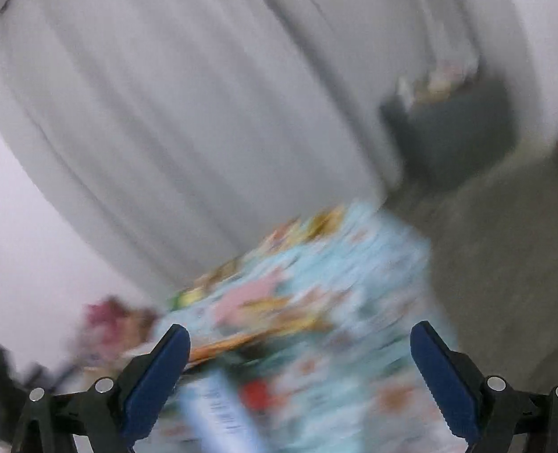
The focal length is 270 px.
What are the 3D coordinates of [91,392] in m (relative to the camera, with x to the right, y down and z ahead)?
(-0.050, 0.041, 0.050)

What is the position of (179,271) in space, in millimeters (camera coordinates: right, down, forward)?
(-567, 242, 1475)

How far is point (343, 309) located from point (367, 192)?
1.066 meters

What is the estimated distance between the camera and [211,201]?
131.5cm

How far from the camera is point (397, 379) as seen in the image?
0.241m

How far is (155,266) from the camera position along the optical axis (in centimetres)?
143.6

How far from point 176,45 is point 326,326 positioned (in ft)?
3.880

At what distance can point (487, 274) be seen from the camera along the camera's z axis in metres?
0.694

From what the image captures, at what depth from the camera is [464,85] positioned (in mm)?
860

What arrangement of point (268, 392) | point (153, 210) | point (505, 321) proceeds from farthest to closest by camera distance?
point (153, 210)
point (505, 321)
point (268, 392)

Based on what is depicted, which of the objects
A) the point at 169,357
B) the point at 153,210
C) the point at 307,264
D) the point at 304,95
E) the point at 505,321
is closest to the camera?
the point at 169,357

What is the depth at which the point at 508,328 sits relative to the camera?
53.1 centimetres

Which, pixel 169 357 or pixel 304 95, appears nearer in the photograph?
pixel 169 357

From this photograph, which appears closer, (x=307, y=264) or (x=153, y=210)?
(x=307, y=264)

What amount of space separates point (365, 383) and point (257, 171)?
1103mm

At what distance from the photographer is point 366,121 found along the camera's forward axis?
1189mm

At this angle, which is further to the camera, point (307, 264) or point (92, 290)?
point (92, 290)

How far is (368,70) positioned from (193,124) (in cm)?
81.6

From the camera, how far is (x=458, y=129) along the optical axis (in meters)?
0.931

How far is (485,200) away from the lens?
2.947ft

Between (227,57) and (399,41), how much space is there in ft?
2.533

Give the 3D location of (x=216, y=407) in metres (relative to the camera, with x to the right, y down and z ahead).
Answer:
(-0.084, 0.224, 0.286)

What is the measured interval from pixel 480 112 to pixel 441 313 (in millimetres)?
887
